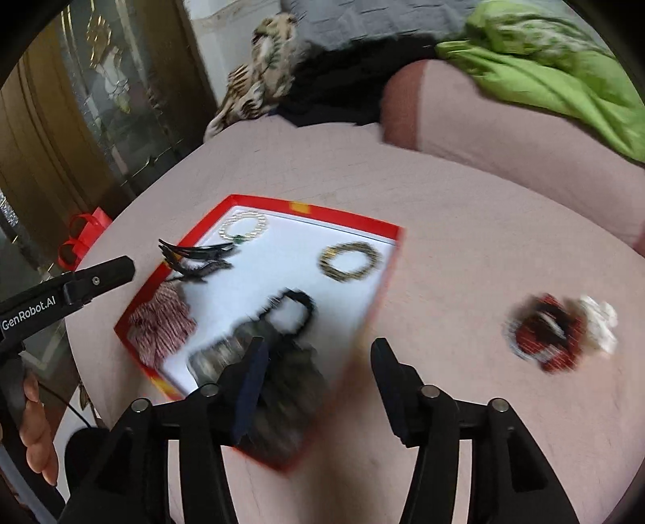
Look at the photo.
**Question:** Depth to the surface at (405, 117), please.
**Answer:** 41.5 centimeters

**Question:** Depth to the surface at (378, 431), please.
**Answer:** 16.2 centimeters

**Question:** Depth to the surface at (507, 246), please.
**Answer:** 25.0 centimeters

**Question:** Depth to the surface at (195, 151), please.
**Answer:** 62.0 centimeters

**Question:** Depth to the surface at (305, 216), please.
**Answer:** 30.9 centimeters

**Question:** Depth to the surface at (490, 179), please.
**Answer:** 34.8 centimeters

